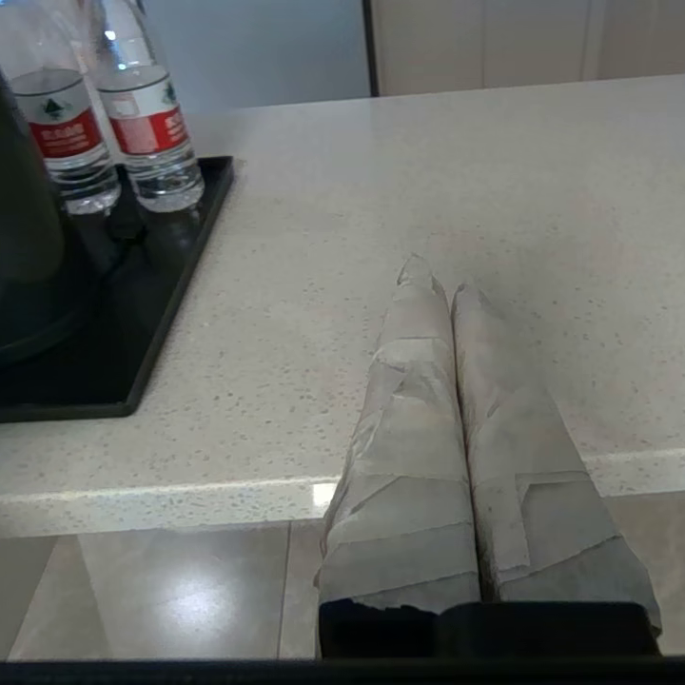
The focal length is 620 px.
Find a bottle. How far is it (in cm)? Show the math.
Location: (128, 74)
Edges: (106, 116), (173, 91)
Size in the image = √((173 − 106)² + (116 − 91)²) = 72 px
Physical size ≈ 6.2 cm
Distance = focal length × physical size / size in the image = 620 × 6.2 / 72 = 53.4 cm
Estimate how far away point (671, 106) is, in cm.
69.9
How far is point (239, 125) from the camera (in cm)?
73.9
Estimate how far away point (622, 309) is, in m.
0.441
